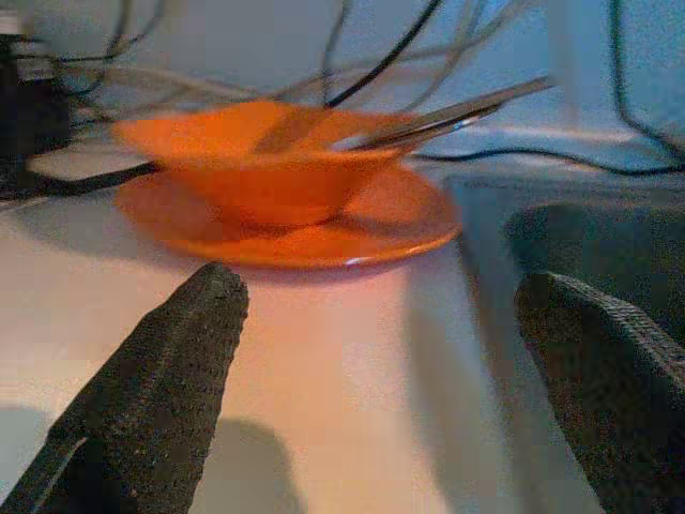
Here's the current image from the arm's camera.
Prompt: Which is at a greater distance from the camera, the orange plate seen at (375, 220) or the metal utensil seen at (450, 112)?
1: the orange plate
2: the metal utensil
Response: 1

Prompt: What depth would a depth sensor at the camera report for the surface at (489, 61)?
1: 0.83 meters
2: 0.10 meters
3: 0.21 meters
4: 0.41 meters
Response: 4

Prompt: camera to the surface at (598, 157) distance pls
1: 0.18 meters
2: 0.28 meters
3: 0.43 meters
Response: 3

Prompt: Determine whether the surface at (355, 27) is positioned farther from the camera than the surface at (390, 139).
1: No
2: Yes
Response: 2

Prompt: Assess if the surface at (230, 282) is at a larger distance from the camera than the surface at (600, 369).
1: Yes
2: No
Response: 1

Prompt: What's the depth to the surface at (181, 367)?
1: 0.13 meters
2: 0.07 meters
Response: 2

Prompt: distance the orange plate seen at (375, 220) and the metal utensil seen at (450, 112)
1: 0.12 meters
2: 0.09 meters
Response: 2

